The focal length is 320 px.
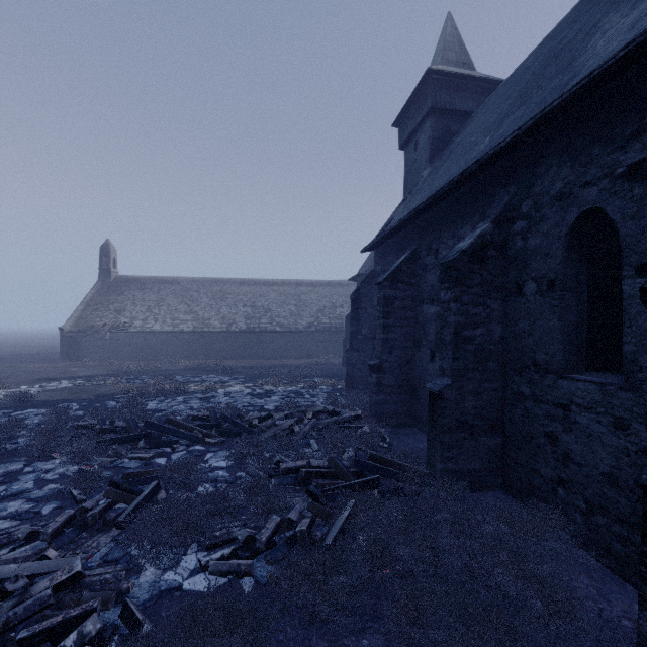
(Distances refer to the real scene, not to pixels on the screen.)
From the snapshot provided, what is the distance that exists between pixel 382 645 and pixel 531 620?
1.75 m

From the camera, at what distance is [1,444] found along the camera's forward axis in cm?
888

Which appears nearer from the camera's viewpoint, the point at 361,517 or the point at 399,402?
the point at 361,517

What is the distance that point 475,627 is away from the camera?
11.1 feet

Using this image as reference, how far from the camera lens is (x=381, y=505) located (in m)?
5.68

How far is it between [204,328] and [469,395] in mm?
29872

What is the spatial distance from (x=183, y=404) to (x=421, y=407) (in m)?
9.84

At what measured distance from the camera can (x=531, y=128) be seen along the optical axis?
579 cm

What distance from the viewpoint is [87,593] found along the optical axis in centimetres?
397

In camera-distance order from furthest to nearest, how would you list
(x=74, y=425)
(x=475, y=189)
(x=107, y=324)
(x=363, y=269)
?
(x=107, y=324)
(x=363, y=269)
(x=74, y=425)
(x=475, y=189)

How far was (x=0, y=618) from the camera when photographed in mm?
3520

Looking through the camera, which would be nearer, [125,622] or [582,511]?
[125,622]

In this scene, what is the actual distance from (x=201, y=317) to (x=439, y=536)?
32.3 meters

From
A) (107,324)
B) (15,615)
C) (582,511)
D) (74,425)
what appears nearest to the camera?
(15,615)

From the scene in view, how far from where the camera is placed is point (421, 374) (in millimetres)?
10797

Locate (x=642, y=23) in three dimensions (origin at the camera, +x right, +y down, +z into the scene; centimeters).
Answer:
(441, -415, 448)

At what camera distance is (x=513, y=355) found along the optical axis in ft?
21.8

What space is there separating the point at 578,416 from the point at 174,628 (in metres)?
6.23

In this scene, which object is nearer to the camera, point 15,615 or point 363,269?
point 15,615

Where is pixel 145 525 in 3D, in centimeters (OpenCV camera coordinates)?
(-274, 310, 497)

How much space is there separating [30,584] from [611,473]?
323 inches

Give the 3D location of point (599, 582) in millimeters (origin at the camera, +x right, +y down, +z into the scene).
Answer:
(3843, 3604, 4496)

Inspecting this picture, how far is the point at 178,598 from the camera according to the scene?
423 cm
